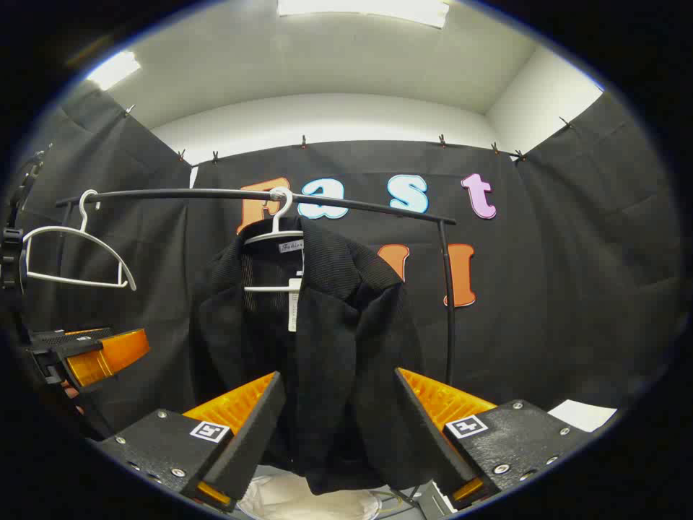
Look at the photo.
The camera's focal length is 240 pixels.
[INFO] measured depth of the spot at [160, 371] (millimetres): 685
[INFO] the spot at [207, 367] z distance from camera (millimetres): 337
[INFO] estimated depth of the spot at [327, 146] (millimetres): 1174
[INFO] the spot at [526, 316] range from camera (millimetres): 936
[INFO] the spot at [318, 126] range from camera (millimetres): 1716
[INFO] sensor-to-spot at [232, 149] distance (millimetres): 1202
